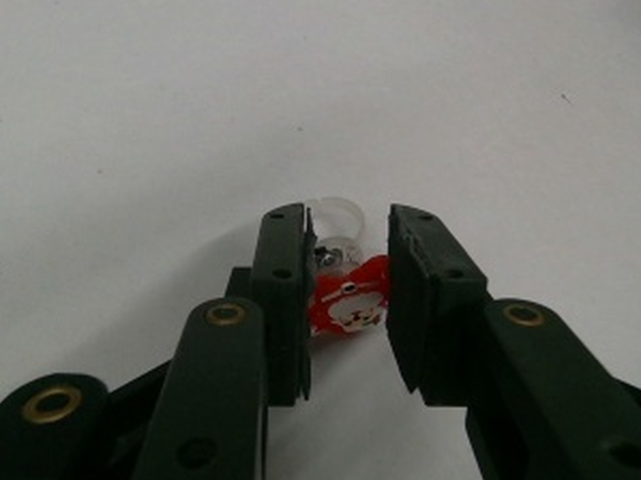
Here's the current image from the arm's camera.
Taking 6 inches as the threshold, is the white table at (73, 146) beyond it from the camera?
1: No 2: Yes

1: No

Along the viewing direction, how far away is pixel (481, 348)?
1: 1.3 inches 2: 2.9 inches 3: 0.6 inches 4: 0.3 inches

2: 2.9 inches

Not the pixel distance, the real one: how far is the white table at (73, 146) from pixel (211, 311)?
1: 1.6 inches 2: 2.7 inches 3: 0.9 inches

2: 2.7 inches

does pixel (7, 163) exceed 2 inches in distance from the camera
1: Yes 2: No

1: Yes

Tell me the depth offset from pixel (211, 311) to pixel (371, 26).
1: 5.2 inches 2: 3.2 inches 3: 8.5 inches 4: 13.9 inches

2: 3.2 inches

